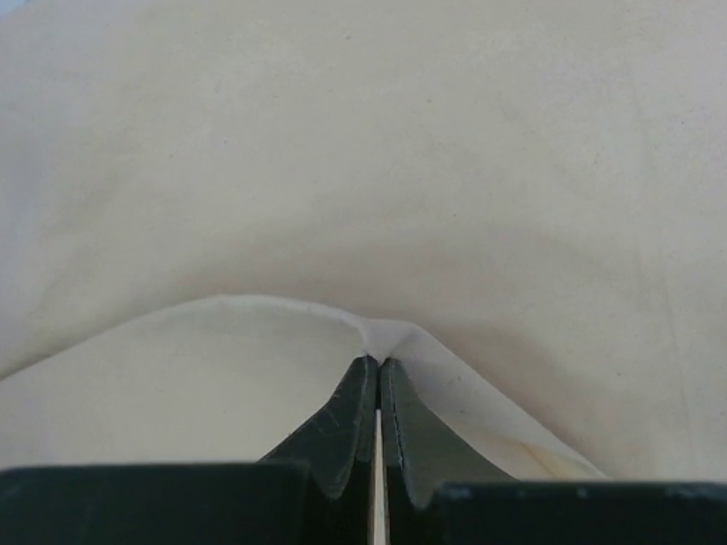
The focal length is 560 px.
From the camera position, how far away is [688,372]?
20.7cm

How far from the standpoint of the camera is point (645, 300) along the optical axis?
0.210 metres

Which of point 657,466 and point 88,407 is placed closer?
point 657,466

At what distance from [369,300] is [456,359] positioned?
0.045 metres

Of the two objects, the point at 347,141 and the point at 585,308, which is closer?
the point at 585,308

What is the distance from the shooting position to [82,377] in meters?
0.286

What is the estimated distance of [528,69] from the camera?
21.8 cm

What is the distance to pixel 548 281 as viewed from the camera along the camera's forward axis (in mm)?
220

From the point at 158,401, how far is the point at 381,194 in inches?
5.90

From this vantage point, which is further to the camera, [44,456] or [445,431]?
[44,456]

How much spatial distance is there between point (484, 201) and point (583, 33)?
72mm

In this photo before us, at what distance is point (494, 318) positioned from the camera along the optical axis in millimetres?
226

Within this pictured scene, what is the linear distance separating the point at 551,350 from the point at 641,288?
0.138 ft

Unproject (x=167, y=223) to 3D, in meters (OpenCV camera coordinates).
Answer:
(-0.092, -0.023, 0.266)

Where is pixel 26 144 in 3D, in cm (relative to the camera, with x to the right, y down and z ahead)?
(-17.0, -6.4, 28.7)

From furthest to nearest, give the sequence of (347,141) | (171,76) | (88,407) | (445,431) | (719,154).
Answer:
(88,407)
(171,76)
(347,141)
(719,154)
(445,431)

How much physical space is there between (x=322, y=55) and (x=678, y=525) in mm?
238

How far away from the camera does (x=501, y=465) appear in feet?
0.715

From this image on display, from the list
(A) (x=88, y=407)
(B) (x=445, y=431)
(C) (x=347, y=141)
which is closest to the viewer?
(B) (x=445, y=431)

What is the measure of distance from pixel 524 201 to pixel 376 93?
7.6 cm

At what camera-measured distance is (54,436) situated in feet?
0.961

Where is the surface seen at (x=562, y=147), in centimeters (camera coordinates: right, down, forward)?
(7.7, -4.8, 21.6)

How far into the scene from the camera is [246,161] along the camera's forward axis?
252 millimetres
